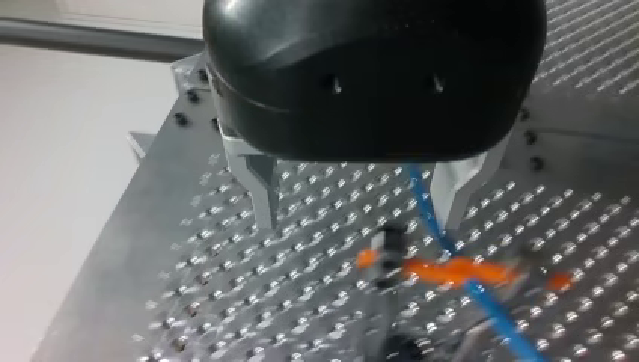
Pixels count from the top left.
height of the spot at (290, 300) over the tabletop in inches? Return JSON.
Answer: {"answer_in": 0.0}
